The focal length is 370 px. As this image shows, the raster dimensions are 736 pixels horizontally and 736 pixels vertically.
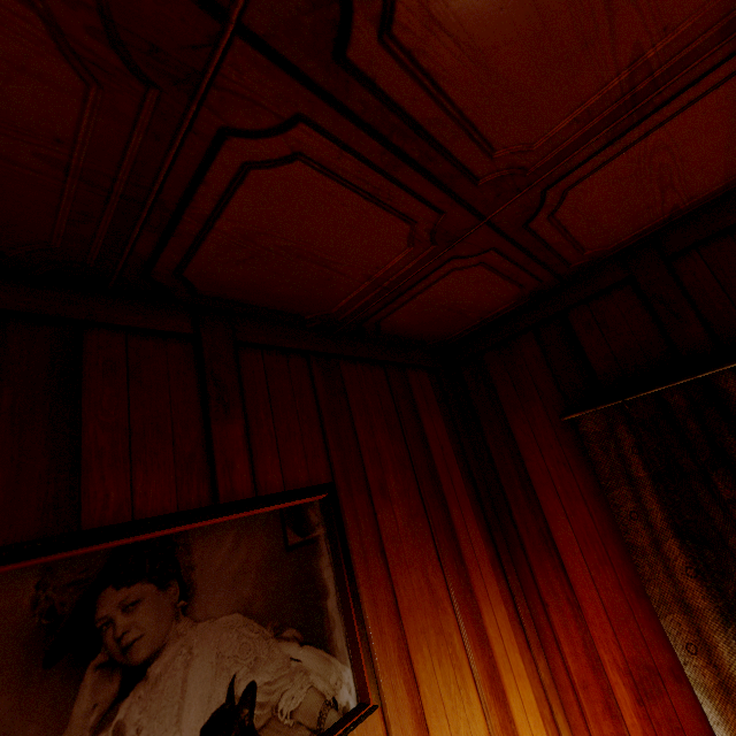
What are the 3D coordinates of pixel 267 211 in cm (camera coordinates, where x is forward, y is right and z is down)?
(91, -25, -39)

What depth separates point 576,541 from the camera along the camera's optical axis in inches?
65.4

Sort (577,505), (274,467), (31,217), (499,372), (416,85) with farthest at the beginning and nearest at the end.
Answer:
(499,372)
(577,505)
(274,467)
(31,217)
(416,85)

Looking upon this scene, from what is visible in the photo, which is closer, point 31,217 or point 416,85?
point 416,85

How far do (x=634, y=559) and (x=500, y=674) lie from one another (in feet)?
2.29

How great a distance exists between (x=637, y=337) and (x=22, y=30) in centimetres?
197

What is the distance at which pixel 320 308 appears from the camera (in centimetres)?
141

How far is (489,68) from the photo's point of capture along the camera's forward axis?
73cm

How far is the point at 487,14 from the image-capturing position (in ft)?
2.10

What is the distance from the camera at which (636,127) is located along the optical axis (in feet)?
3.16

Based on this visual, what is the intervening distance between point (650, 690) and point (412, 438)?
4.37 ft

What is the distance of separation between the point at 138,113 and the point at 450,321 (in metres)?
1.46

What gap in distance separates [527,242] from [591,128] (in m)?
0.44

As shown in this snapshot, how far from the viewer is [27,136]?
2.08 ft

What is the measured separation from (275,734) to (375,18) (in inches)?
58.1

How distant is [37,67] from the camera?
555 millimetres

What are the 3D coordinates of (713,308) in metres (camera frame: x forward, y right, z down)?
(1.40, 1.32, -0.23)

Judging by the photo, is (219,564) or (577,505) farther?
(577,505)

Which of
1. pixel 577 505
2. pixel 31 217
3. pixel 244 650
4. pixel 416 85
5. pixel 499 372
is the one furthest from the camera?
pixel 499 372

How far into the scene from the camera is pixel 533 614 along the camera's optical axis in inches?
69.5

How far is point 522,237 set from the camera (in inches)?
51.4

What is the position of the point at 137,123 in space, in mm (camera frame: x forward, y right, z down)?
(660, -414, -438)

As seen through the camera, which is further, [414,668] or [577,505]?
[577,505]
